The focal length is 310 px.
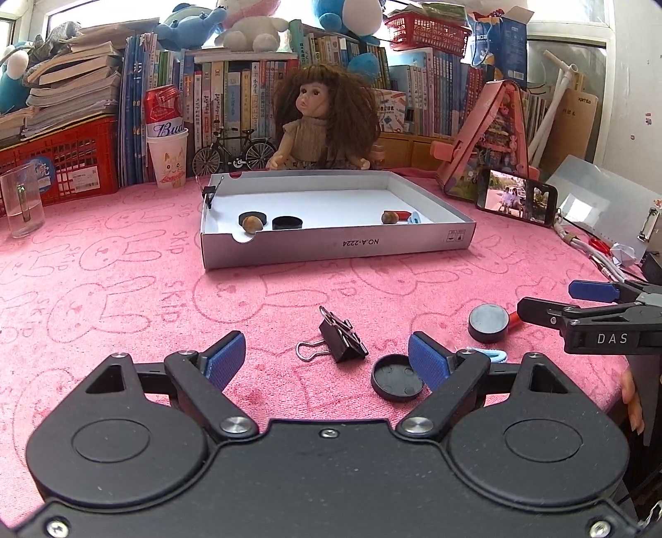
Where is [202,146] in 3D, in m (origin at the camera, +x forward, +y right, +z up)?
(0.546, -0.250, 0.226)

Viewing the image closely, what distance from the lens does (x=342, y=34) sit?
557mm

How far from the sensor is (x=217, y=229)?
32.9 centimetres

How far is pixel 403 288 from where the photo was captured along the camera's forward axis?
10.52 inches

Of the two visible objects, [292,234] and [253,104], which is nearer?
[292,234]

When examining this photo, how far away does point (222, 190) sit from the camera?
44.6 cm

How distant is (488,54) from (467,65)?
0.107 meters

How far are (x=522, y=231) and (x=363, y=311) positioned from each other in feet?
1.208

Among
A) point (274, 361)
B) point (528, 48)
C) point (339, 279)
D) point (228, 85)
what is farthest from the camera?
point (528, 48)

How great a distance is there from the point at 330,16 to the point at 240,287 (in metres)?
0.601

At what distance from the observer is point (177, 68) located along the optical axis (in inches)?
17.76

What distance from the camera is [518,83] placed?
0.652 metres

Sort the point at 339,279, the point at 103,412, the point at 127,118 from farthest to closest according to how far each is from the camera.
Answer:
the point at 127,118 > the point at 339,279 > the point at 103,412

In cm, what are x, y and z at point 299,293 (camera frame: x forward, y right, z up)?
(24.7, -2.4, -2.6)

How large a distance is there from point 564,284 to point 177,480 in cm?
40.3

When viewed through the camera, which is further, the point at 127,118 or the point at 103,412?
the point at 127,118

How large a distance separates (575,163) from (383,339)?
0.780m

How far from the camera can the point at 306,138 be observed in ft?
1.702

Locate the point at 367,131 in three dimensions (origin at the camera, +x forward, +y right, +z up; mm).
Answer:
(509, 67, 228)

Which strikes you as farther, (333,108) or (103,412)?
(333,108)

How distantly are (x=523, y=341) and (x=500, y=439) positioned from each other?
0.204 metres

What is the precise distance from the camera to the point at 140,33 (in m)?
0.386

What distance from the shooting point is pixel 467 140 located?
0.502 meters
